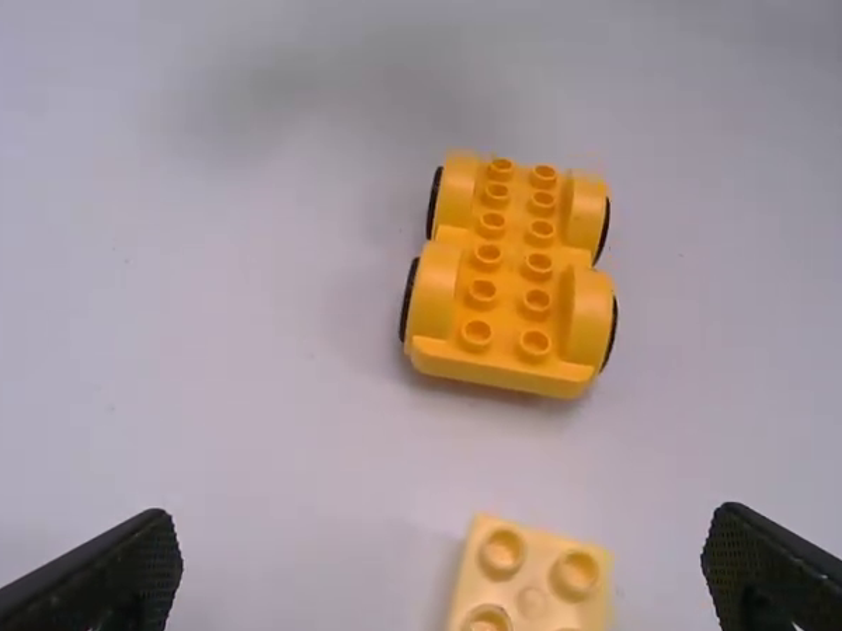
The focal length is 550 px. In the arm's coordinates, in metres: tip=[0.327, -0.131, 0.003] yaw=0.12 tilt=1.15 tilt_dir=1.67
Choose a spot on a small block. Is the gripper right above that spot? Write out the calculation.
Small block: at (528, 602)
Going straight down, the gripper lands at: (437, 608)
Offset right in the picture ≈ 0.018 m
Offset up in the picture ≈ -0.003 m
Picture right, in the arm's axes = (cos(yaw), sin(yaw)) = (cos(0.12), sin(0.12)) = (0.993, 0.120)
Picture up, in the arm's axes = (-sin(yaw), cos(yaw)) = (-0.120, 0.993)
Move = offset right × picture right + offset up × picture up = 0.018 × (0.993, 0.120) + (-0.003) × (-0.120, 0.993) = (0.018, -0.001) m
Goal = tip + move = (0.327, -0.131) + (0.018, -0.001) = (0.345, -0.132) m
Length of the move = √(0.018² + (-0.001)²) = 0.018 m
Lined up (within 0.02 m)? 0.018 < 0.02, so yes
